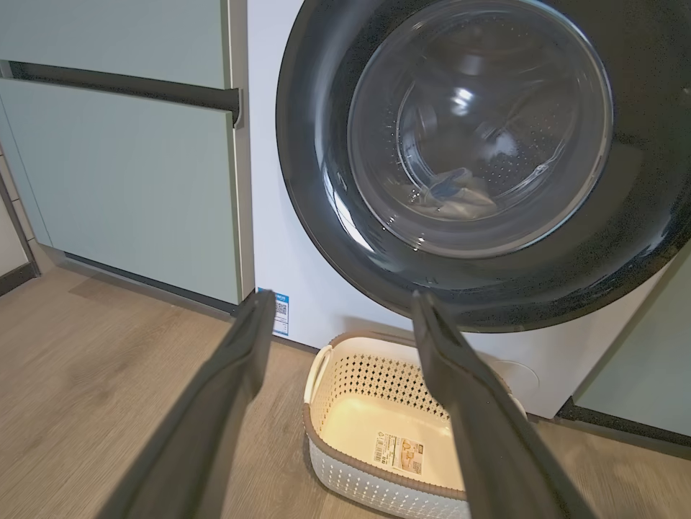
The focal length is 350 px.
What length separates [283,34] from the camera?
43.4cm

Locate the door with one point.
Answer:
[662,202]

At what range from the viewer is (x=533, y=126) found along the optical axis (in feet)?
1.339

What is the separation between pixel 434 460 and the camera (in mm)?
586

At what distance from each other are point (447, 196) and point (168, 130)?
0.450 meters

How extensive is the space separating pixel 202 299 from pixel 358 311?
38.9 centimetres

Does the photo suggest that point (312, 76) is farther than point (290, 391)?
No

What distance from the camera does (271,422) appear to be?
0.626m

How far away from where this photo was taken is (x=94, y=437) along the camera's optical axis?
22.82 inches

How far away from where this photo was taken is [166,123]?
55.1 cm

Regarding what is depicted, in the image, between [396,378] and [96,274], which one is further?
[96,274]

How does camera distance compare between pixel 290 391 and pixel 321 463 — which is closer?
pixel 321 463

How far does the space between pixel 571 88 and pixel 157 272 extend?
79.3 cm

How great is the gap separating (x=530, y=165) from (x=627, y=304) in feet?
0.820

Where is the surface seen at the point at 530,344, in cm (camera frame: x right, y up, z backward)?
(29.9, -13.9, -56.8)

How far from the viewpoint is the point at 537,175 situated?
0.430 meters

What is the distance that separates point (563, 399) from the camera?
609 millimetres

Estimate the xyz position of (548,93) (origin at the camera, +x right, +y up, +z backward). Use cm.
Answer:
(22.9, 18.7, -38.5)
